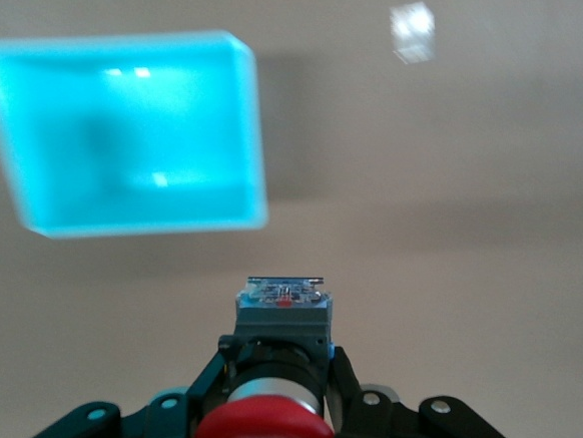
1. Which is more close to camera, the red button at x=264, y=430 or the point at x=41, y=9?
The red button at x=264, y=430.
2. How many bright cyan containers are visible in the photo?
There is one bright cyan container visible.
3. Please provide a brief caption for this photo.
A wrist-camera view shows a robotic gripper with a red-ended black component above a plain, pale surface.
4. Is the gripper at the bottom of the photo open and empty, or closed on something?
The gripper is closed on an object positioned between its black fingers.
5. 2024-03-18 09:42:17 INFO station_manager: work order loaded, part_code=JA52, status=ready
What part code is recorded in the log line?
The recorded part code is JA52.
